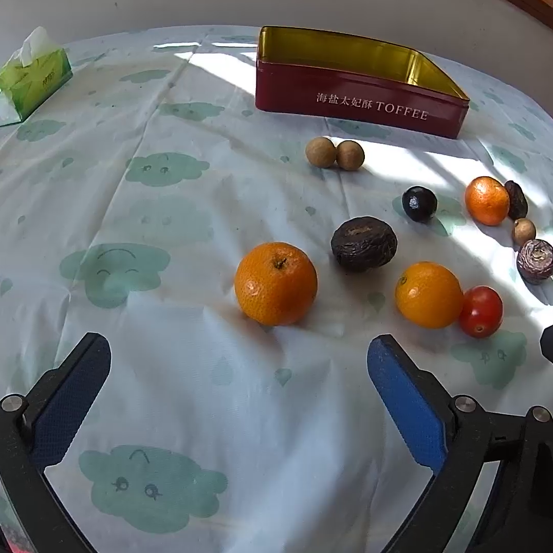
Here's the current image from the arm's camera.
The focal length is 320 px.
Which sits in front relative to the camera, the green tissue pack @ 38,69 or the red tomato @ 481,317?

red tomato

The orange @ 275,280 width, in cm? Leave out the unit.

4.0

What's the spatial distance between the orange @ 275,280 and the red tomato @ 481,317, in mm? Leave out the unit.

120

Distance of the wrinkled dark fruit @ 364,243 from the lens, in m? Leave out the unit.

0.156

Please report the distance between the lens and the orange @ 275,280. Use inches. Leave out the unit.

5.6

